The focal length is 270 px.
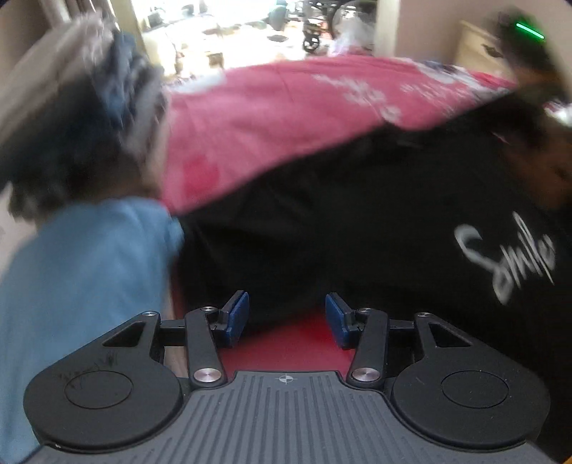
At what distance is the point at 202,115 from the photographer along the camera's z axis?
0.36 m

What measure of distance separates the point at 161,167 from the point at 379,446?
12.87 inches

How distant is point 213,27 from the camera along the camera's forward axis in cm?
165.3

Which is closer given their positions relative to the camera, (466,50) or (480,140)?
(480,140)

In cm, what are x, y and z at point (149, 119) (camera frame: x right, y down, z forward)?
(-16.5, -13.5, 26.5)

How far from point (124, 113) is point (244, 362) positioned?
0.26 metres

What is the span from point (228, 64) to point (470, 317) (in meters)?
2.12

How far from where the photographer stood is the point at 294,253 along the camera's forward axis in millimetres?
230

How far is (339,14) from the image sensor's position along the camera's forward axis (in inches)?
53.25

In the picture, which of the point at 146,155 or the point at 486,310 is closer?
the point at 486,310

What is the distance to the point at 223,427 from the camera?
0.145 feet

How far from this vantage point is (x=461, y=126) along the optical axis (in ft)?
1.12

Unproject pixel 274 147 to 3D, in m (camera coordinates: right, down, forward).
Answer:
(-0.017, -0.103, 0.312)

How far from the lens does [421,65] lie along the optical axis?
0.46 metres

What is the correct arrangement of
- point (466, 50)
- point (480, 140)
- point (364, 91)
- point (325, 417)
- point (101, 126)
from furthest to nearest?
point (466, 50), point (364, 91), point (480, 140), point (101, 126), point (325, 417)

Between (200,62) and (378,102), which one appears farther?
(200,62)

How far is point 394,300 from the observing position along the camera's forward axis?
0.656 feet

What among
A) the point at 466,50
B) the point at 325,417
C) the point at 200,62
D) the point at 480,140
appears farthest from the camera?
the point at 200,62

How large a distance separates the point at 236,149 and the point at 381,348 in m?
0.29

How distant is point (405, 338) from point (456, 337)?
0.02 meters

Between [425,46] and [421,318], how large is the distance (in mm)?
1732

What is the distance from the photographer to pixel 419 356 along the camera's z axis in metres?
0.07

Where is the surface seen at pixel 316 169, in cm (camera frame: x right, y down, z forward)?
(3.1, -7.0, 28.8)
